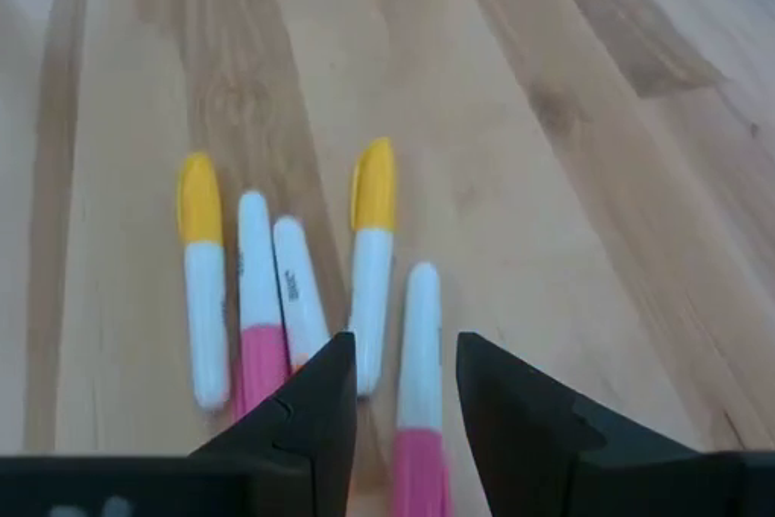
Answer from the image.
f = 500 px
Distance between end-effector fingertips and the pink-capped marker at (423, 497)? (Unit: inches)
1.6
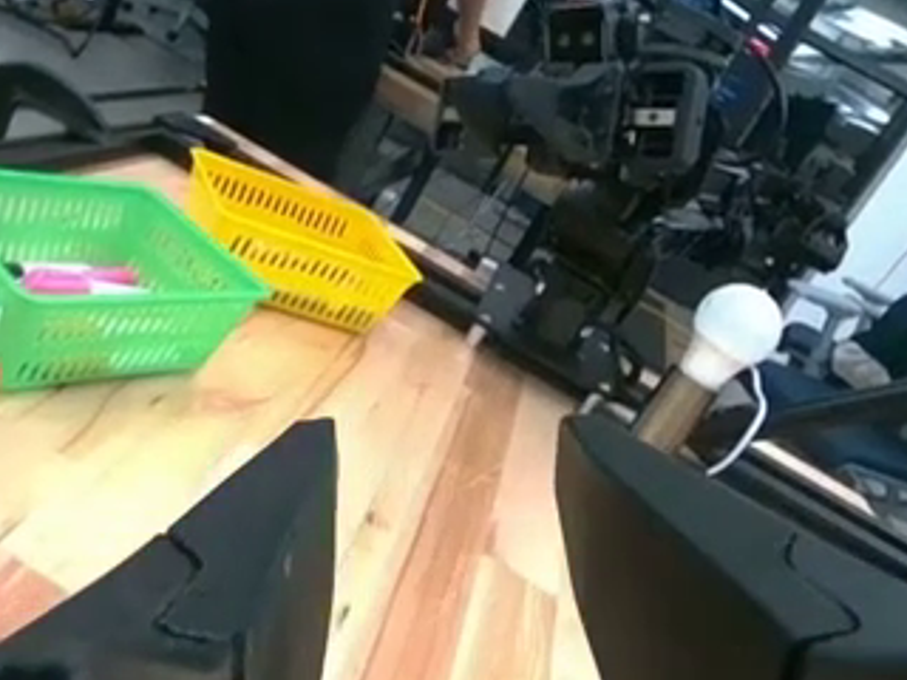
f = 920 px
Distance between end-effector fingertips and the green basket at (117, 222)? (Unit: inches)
17.4
